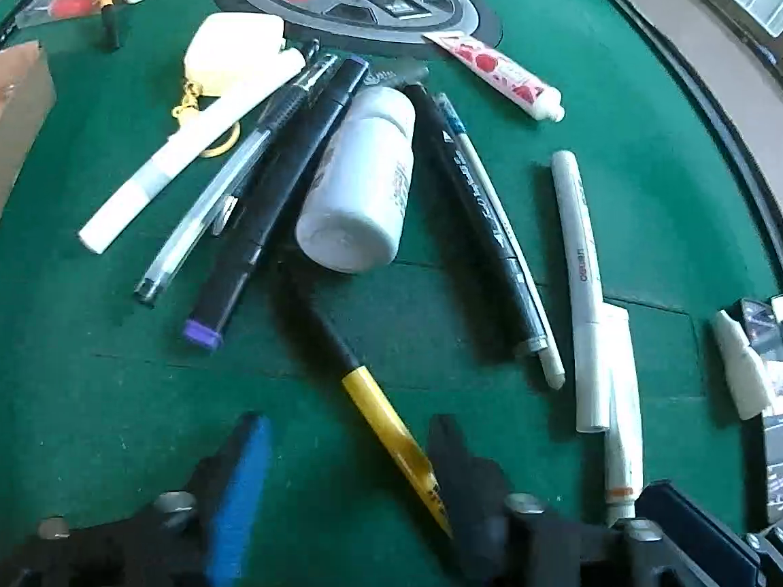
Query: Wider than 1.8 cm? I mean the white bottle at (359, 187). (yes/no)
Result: yes
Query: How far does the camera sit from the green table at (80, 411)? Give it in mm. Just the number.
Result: 121
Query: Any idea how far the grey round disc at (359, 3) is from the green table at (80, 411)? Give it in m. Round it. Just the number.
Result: 0.31
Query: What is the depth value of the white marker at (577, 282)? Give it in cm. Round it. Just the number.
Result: 16
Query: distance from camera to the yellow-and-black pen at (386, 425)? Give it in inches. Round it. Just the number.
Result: 5
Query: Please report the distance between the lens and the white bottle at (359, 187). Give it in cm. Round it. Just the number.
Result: 13
